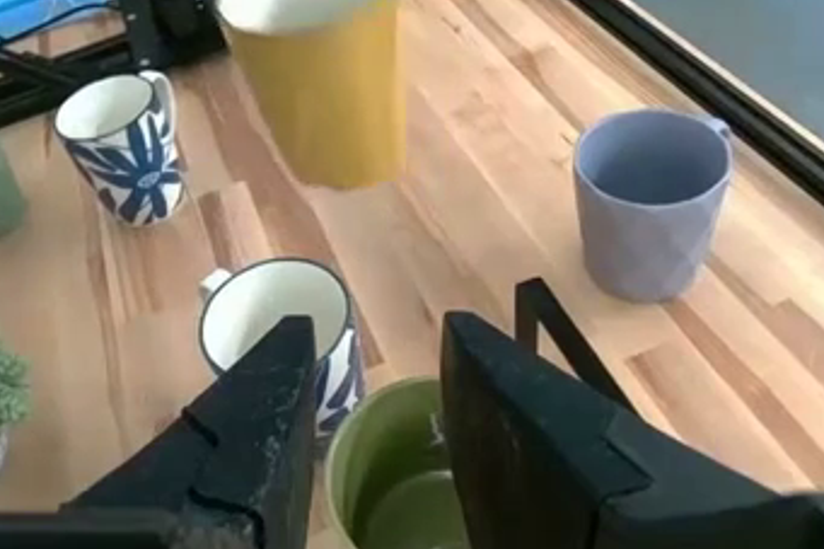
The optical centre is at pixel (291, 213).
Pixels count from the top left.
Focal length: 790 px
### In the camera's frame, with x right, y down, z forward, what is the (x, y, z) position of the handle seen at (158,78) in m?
[-0.121, -0.110, 0.647]

